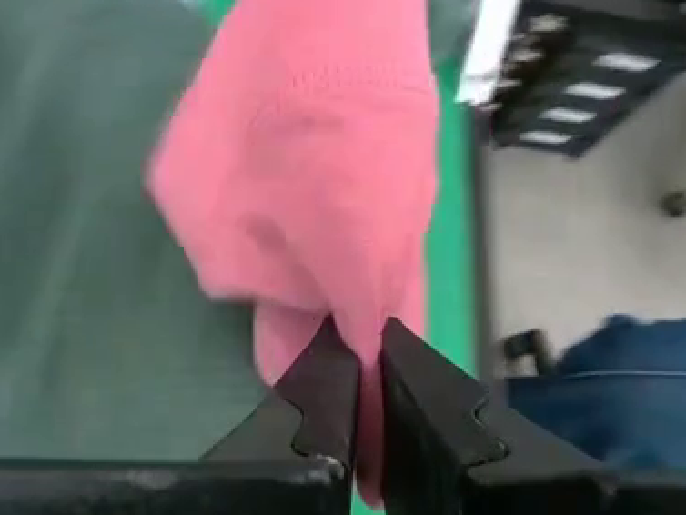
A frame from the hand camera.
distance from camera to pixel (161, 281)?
230 mm
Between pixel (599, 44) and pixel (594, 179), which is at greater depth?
Pixel (594, 179)
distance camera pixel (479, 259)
422 mm
